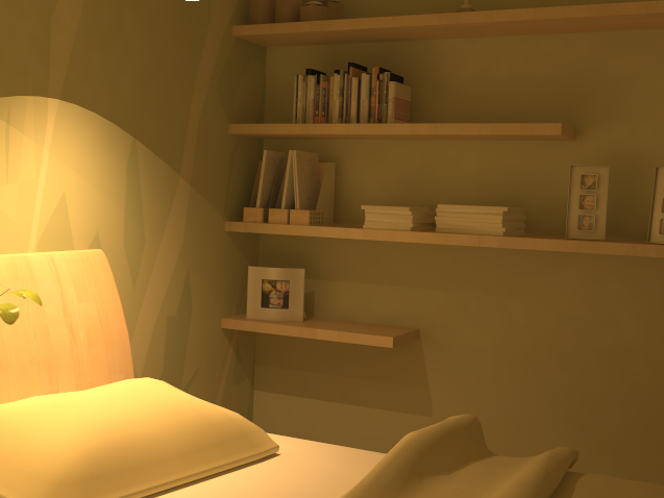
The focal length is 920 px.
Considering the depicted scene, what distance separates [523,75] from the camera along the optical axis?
3.56 metres

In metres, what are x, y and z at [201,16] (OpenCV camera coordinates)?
(-0.50, -0.90, 3.52)

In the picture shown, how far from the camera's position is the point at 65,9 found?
2.82 metres

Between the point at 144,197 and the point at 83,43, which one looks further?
the point at 144,197

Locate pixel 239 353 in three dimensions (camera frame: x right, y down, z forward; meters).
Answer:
(-0.40, 0.45, 3.95)

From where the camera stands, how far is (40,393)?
2548 millimetres

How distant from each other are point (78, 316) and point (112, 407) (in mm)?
563

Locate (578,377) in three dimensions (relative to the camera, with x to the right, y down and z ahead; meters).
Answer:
(0.91, 0.48, 3.52)

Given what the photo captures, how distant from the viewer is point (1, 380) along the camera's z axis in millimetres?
2426

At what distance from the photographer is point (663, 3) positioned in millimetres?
3064

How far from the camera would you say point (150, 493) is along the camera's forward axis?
212 centimetres

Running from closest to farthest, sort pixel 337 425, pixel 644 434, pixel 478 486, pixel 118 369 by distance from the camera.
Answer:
pixel 478 486 → pixel 118 369 → pixel 644 434 → pixel 337 425

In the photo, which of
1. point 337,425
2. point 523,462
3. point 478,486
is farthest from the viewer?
point 337,425

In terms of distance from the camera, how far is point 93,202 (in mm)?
3002

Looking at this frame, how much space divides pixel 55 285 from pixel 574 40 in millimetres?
2084

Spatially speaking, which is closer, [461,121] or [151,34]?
[151,34]

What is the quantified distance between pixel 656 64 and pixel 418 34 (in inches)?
34.3

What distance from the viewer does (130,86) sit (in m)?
3.15

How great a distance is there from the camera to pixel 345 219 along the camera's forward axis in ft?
12.7

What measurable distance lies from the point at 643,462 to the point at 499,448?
52cm

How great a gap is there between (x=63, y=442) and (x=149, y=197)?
1375 millimetres

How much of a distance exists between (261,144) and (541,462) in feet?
7.11
